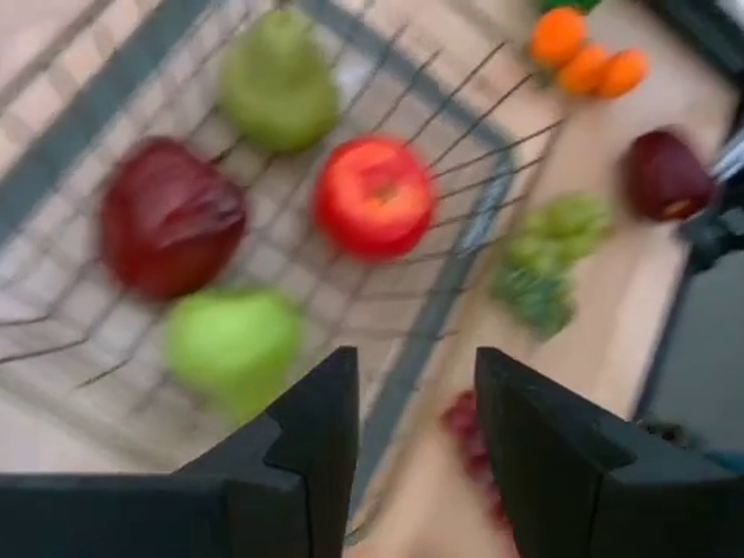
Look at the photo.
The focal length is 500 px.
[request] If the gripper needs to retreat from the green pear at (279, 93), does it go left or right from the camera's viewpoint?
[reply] Right.
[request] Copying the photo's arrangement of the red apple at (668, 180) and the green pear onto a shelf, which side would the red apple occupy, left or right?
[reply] Right.
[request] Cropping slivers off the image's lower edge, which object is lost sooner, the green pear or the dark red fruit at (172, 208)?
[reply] The dark red fruit.
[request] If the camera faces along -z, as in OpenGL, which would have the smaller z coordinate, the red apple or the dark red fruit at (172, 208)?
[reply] The red apple.
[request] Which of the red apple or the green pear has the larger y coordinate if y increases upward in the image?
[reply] The green pear.
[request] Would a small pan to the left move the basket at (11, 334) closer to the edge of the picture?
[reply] No.
